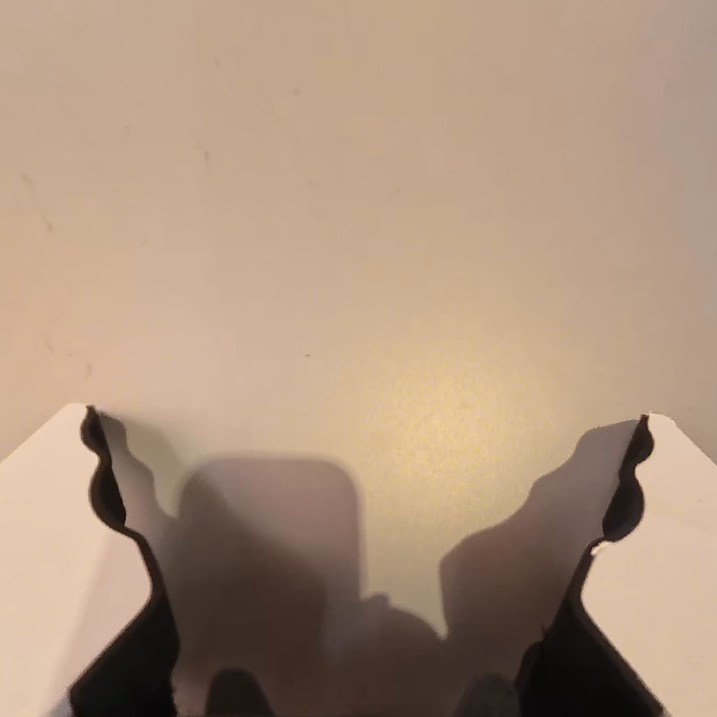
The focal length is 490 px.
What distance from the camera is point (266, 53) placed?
0.523ft

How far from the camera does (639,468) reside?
92 mm

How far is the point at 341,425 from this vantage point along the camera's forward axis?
0.434 feet

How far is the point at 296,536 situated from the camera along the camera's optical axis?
12.5 centimetres

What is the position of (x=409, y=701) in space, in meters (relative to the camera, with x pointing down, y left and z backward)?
(0.089, -0.013, -0.114)

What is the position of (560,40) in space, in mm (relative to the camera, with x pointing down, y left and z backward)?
(-91, -60, -159)

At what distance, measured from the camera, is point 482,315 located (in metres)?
0.14

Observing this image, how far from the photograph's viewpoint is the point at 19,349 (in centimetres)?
13.8

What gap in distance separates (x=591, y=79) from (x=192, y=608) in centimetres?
18.7

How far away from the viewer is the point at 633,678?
55mm

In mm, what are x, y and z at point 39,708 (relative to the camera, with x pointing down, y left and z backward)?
(41, 37, -52)

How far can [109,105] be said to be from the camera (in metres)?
0.16

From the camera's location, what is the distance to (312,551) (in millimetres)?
124
